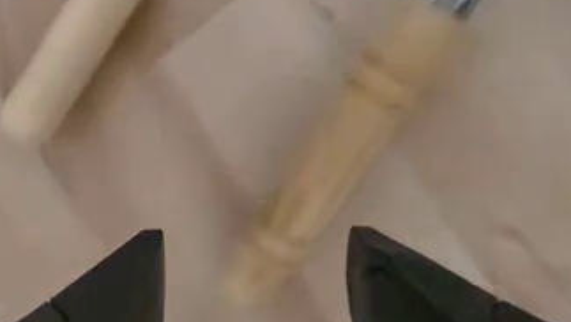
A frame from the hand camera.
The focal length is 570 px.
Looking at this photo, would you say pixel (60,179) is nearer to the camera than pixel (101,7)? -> no
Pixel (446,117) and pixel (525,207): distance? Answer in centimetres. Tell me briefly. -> roughly 3.0 cm
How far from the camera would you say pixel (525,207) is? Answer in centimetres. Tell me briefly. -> That's 15.4 cm.
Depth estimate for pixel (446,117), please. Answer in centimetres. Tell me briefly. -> I'd say 15.4 cm.
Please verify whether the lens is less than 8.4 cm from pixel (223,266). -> no
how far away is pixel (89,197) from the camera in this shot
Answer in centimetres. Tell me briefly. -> Roughly 17.5 cm from the viewpoint.
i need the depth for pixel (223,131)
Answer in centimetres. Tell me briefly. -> Looks like 16.4 cm.
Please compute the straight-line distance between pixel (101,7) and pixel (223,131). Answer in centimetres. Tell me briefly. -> ~4.8 cm
